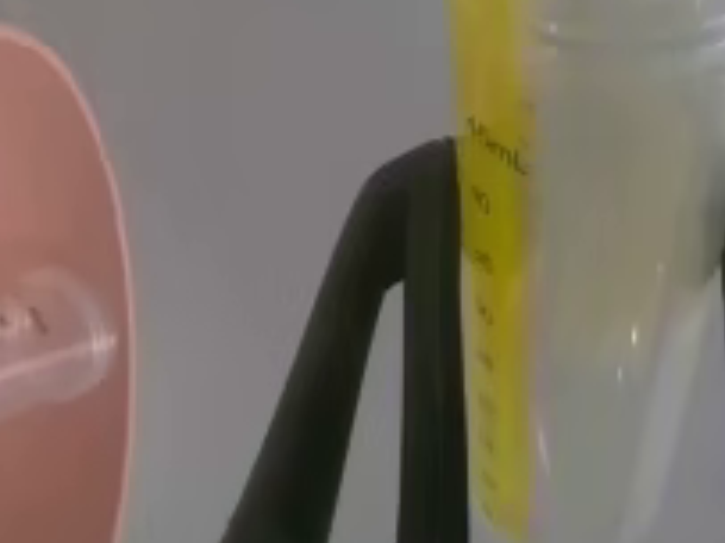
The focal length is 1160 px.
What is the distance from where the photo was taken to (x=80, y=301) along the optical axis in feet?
0.951

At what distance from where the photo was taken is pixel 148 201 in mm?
335

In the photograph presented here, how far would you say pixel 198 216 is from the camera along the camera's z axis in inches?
13.23

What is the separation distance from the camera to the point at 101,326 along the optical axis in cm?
29.2

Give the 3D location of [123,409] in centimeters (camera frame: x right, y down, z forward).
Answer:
(-5.8, 3.4, 29.5)

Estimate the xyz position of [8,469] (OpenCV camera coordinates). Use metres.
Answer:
(-0.083, 0.047, 0.288)

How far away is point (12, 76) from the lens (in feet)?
0.798

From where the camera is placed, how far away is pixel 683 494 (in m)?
0.366

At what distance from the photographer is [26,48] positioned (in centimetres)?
23.1

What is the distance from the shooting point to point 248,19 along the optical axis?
308 millimetres

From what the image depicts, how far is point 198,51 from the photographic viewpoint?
314 millimetres
